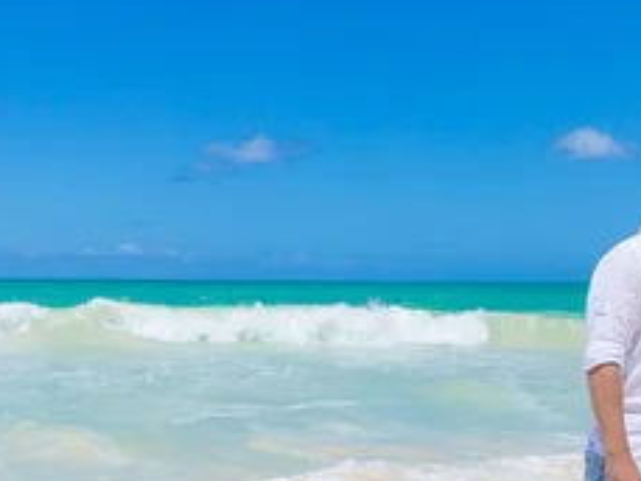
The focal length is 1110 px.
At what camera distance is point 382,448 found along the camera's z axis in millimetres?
10742

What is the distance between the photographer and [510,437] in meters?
11.6

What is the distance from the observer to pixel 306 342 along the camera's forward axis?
29.8 metres

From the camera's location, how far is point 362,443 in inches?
437

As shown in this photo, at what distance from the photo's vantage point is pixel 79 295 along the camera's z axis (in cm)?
6152

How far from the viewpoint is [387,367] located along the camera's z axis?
2115cm

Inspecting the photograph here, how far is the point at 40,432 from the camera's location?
437 inches

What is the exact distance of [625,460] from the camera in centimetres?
332

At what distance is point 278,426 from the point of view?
480 inches
